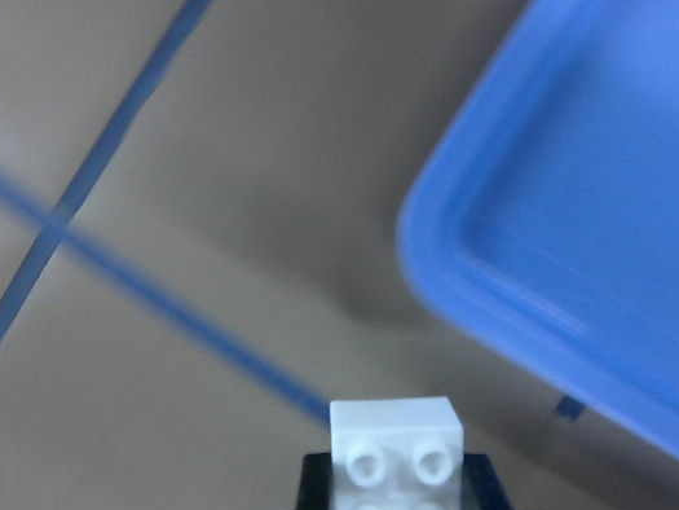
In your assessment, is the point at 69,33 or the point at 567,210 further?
the point at 69,33

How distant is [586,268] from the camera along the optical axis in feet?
0.749

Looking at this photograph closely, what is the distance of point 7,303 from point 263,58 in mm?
149

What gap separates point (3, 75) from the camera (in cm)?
25.4

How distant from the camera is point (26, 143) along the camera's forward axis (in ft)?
0.831

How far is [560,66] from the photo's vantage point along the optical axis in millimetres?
225

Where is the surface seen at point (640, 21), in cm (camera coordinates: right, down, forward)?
(11.4, -8.8, 22.4)

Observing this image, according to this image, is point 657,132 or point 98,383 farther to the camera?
point 98,383

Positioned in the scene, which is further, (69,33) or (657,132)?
(69,33)

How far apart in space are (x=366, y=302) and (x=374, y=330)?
1.2 cm

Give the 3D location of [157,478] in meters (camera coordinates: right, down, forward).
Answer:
(-0.077, 0.094, 0.253)

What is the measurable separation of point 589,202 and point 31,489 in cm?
26.0

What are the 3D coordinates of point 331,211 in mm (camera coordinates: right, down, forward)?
(-3, -17, 242)

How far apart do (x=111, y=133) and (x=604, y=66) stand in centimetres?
19.7

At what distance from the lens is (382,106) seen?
240 mm

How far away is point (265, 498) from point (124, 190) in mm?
141

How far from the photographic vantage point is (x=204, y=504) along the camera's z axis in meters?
0.252

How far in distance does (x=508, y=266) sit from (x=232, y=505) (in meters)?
0.151

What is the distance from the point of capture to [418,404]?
6.45 inches

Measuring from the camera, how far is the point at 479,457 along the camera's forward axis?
15.4cm

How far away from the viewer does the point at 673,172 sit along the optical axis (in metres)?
0.225
